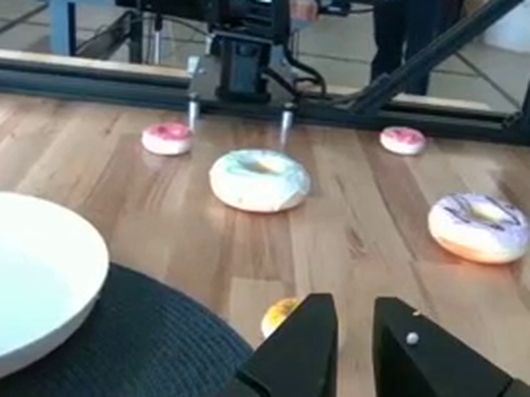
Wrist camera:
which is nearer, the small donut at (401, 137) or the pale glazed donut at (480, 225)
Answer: the pale glazed donut
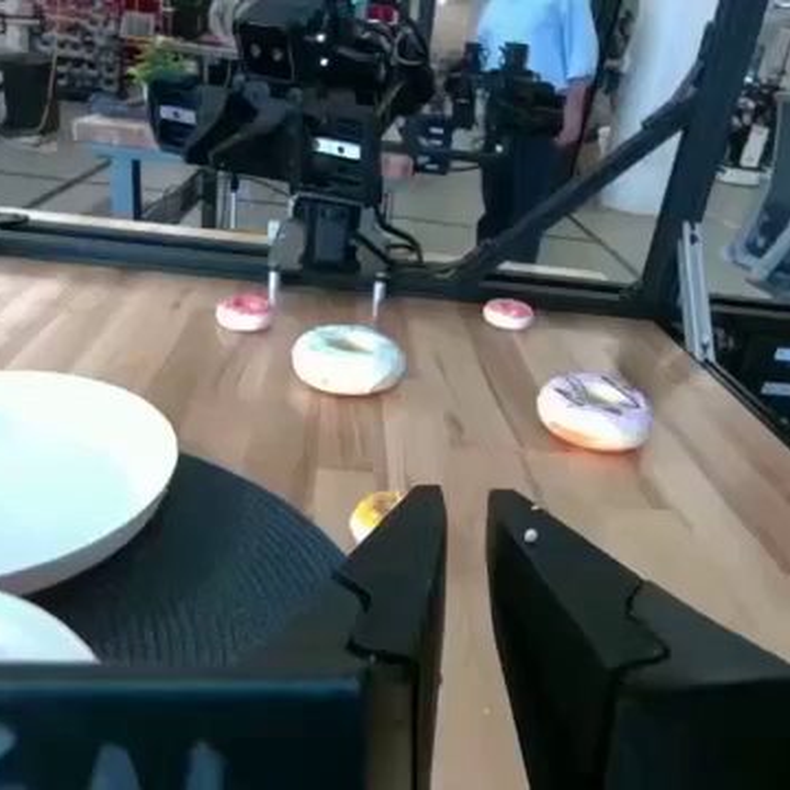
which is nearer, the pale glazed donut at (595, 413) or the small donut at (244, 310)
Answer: the pale glazed donut
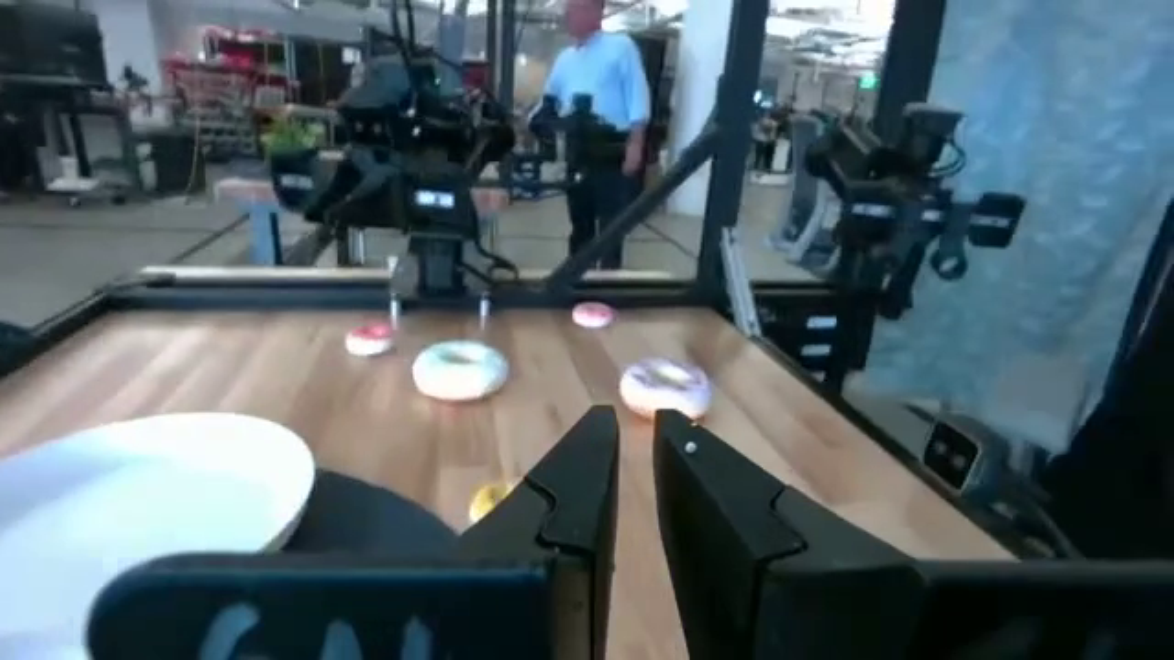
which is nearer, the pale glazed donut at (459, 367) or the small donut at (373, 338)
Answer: the pale glazed donut
